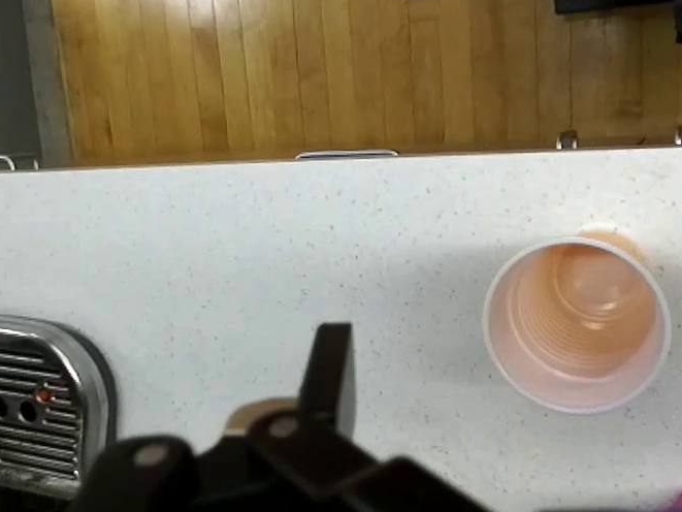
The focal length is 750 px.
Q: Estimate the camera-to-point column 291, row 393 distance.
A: 0.59 m
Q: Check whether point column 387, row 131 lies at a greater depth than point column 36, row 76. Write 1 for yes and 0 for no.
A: 0
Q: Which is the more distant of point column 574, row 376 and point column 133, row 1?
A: point column 133, row 1
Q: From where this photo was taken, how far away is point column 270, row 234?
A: 0.57 m
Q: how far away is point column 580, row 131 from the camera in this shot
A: 1.28 m
